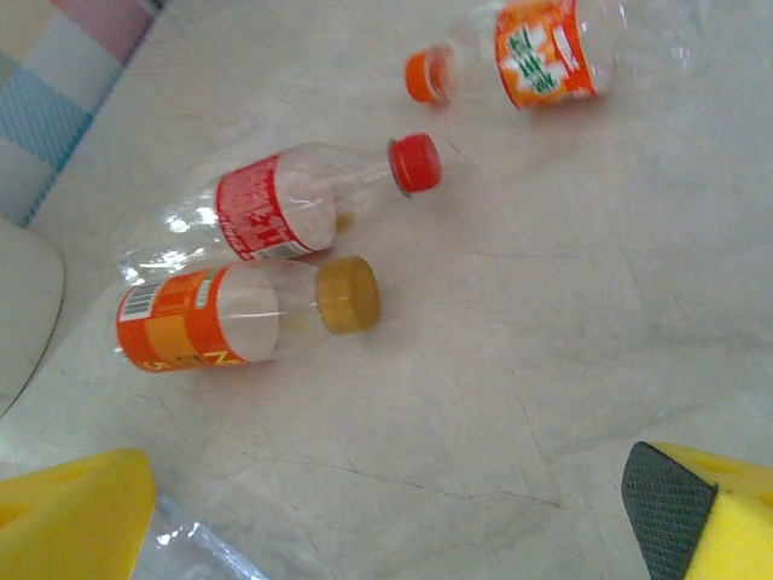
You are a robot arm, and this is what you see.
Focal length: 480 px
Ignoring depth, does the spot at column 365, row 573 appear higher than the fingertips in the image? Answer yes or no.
No.
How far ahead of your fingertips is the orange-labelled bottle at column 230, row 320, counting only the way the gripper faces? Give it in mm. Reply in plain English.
Around 150 mm to go.
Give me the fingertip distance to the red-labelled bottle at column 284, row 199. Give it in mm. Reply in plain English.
roughly 195 mm
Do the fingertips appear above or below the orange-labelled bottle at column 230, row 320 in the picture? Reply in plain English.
The fingertips appear below the orange-labelled bottle at column 230, row 320 in the picture.
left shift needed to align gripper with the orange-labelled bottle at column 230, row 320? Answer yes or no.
Yes
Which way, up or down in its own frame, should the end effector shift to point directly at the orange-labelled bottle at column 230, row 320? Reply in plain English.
It's down in the gripper's frame.
